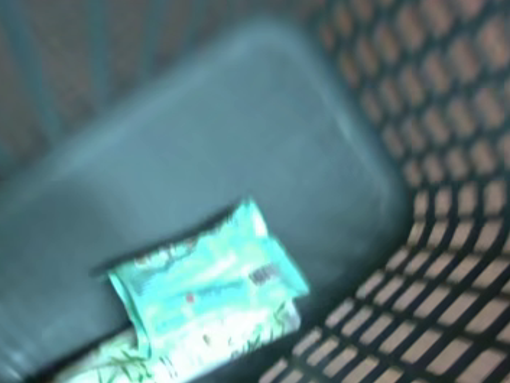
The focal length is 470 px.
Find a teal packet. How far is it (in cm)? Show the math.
Position in the image: (224, 272)
Opposite edges: (133, 321), (281, 246)
Apparent size = √((281 - 133)² + (321 - 246)²) = 166 px
Actual size ≈ 12.7 cm
Depth = focal length · actual size / apparent size = 470 · 12.7 / 166 = 36.0 cm
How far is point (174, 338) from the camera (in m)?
0.33
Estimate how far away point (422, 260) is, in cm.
35.7
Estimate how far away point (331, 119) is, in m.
0.40
